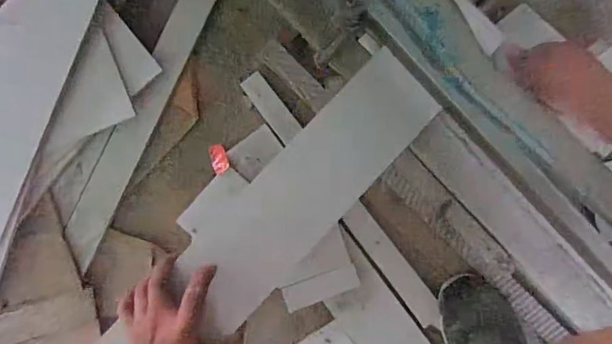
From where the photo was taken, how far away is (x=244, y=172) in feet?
1.841

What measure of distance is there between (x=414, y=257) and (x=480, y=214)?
0.342 ft

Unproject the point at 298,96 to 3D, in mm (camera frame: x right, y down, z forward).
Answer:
(-9, -98, 555)

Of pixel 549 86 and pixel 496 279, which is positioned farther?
pixel 496 279

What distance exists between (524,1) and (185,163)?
49.2 centimetres

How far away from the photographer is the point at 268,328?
0.580 m

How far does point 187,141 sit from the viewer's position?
59.0 cm

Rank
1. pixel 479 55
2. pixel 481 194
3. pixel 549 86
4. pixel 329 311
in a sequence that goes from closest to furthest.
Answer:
pixel 479 55, pixel 549 86, pixel 481 194, pixel 329 311

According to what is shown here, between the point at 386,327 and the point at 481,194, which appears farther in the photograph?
the point at 386,327

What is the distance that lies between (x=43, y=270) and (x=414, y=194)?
50.3 cm

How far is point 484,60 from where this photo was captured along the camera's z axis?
0.329 metres

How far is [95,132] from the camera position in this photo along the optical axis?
0.568 m

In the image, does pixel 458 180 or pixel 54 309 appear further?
pixel 54 309

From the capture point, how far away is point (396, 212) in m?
0.562

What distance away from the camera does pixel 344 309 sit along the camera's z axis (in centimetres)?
57.6

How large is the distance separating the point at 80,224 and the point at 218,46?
0.302 meters

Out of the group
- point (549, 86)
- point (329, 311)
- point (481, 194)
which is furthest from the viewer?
point (329, 311)

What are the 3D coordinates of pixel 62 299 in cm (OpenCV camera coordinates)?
(-32.8, 17.3, 59.6)

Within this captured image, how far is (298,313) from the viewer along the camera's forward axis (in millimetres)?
573

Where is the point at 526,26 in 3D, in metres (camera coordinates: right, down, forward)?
(0.283, -0.187, 0.534)

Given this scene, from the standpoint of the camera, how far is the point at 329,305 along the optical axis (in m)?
0.573

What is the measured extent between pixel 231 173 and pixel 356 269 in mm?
209

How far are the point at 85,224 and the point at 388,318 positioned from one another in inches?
16.81
